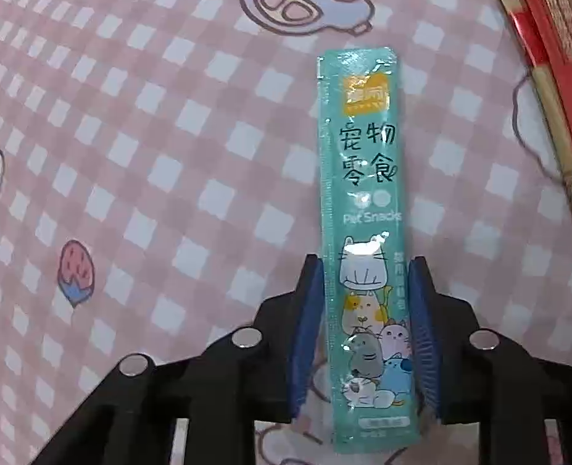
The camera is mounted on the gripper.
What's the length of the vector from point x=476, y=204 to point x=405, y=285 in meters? 0.040 m.
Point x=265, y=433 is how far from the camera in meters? 0.130 m.
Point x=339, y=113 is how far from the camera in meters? 0.131 m.
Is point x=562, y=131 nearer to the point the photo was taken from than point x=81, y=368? Yes.
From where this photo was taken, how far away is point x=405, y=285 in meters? 0.123 m.
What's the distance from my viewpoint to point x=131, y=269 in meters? 0.142 m.
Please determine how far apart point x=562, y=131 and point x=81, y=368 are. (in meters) 0.224 m.
